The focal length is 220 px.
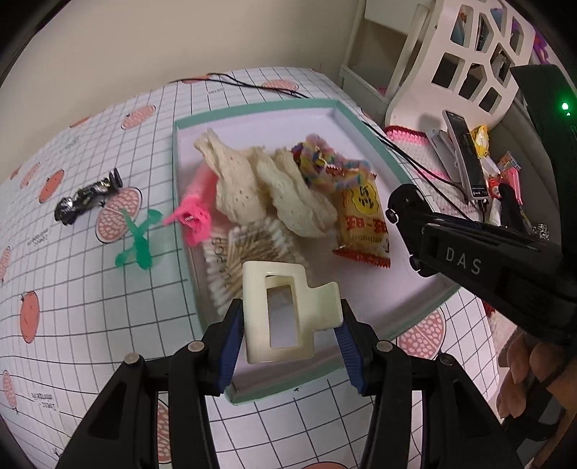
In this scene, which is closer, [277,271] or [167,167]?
[277,271]

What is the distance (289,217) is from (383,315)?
0.11 m

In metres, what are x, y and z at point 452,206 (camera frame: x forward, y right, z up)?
(0.251, 0.238, 0.060)

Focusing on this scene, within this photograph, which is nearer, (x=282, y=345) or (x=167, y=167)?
(x=282, y=345)

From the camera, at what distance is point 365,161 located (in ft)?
0.58

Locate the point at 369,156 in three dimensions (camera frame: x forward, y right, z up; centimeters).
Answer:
(24.6, 10.2, 11.4)

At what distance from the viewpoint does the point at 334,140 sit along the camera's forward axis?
0.26 m

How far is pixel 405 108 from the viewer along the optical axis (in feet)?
0.87

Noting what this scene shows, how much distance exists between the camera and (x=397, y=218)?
0.527 ft

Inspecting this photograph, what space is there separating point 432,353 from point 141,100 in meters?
0.58

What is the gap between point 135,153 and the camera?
220mm

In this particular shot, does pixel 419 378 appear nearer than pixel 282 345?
Yes

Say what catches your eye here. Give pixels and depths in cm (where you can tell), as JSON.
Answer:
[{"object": "pastel fuzzy band", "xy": [324, 159]}, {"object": "pink clip", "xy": [195, 220], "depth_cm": 15.4}, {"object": "yellow snack packet", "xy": [364, 224], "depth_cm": 17.1}, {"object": "green clip", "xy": [137, 242], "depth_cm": 15.7}, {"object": "teal-rimmed white tray", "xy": [252, 108], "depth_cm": 23.7}]

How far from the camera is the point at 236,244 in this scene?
5.96 inches

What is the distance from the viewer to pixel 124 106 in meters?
0.27

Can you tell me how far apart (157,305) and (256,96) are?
328 mm

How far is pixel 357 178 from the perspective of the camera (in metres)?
0.17

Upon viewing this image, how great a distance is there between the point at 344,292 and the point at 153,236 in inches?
6.92
